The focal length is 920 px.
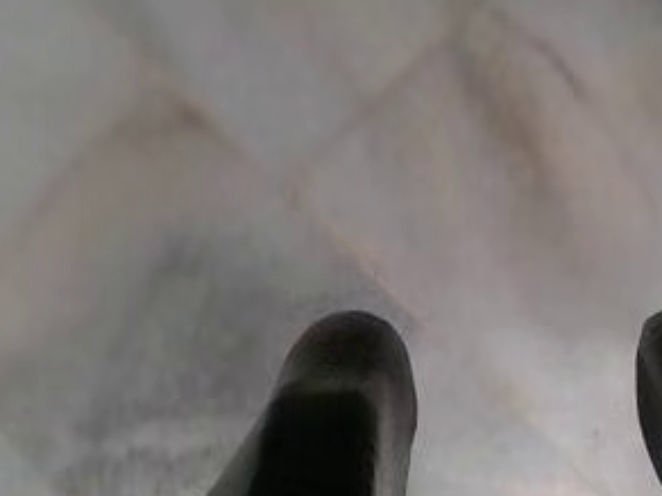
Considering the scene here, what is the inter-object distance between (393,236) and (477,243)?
0.061 meters

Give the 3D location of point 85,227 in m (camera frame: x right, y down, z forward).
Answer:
(-0.174, -0.014, 0.673)

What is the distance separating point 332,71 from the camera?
2.229 feet

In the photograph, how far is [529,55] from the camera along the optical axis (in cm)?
67.1

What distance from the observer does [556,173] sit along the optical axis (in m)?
0.656

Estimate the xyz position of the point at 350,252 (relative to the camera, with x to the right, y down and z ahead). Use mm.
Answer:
(15, 4, 658)

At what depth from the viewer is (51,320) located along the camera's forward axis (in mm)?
664

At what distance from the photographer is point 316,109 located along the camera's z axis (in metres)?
0.676

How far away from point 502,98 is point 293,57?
157 mm

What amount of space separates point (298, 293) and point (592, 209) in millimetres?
222

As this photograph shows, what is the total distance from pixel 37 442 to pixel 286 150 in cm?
26.9

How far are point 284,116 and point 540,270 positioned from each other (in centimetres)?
21.7

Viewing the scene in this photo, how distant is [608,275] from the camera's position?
641 mm

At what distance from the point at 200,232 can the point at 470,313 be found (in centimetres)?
20.2

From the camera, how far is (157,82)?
686 millimetres

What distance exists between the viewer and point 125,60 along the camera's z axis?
690 millimetres

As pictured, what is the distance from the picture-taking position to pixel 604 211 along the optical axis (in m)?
0.649

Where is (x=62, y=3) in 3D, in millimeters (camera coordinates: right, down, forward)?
(-195, -179, 698)
